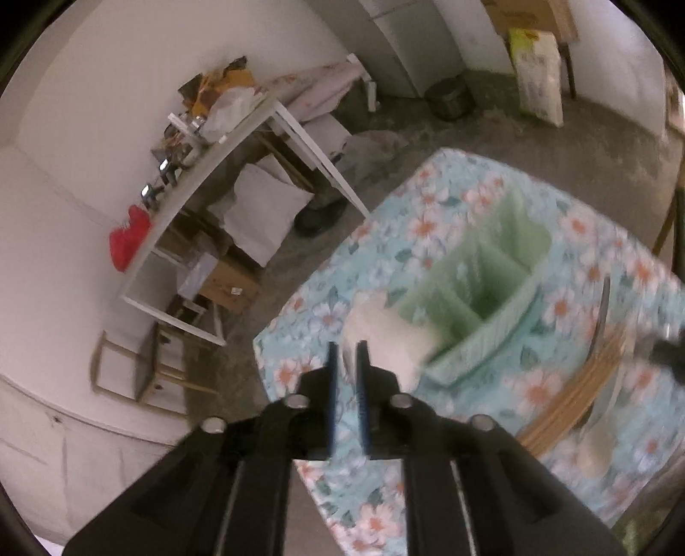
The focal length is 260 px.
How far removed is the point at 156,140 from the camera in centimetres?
137.6

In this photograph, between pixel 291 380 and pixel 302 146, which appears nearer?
pixel 291 380

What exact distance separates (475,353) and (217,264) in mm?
1271

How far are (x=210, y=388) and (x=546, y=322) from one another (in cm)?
146.9

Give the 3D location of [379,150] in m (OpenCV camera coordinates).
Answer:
(0.200, -0.735, 1.267)

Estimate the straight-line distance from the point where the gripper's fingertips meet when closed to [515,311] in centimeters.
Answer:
15.3

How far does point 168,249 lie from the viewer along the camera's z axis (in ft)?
4.936

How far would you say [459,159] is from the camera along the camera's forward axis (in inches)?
15.88

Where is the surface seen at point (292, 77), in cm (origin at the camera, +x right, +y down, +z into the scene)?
(-36.3, -153.3, 143.6)

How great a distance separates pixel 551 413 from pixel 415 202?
0.355m

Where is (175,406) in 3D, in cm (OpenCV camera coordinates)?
(-103.0, 73.7, 126.5)

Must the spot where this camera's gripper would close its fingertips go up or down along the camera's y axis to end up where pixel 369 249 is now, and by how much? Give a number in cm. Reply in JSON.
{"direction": "up", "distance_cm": 9.4}

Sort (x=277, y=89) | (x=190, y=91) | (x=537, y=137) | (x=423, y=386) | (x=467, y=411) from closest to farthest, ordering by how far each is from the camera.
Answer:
1. (x=467, y=411)
2. (x=423, y=386)
3. (x=537, y=137)
4. (x=190, y=91)
5. (x=277, y=89)

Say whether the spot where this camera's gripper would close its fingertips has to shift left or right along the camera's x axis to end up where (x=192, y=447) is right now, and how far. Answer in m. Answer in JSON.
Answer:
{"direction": "left", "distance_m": 0.041}

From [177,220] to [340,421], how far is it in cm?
184.3

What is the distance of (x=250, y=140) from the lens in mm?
1520

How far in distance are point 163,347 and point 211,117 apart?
5.007 ft

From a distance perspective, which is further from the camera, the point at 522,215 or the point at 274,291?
the point at 274,291

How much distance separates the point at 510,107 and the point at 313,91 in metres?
1.278

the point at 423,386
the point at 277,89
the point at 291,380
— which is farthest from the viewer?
the point at 277,89

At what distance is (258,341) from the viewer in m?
0.486

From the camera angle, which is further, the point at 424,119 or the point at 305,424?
the point at 424,119

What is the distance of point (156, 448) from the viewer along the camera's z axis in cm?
112.5

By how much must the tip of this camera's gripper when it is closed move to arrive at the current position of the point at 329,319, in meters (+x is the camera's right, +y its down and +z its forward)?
(-0.020, 0.012, 0.261)

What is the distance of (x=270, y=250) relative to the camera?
148.4cm

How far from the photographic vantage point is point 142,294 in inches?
61.85

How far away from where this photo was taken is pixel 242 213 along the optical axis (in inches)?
52.14
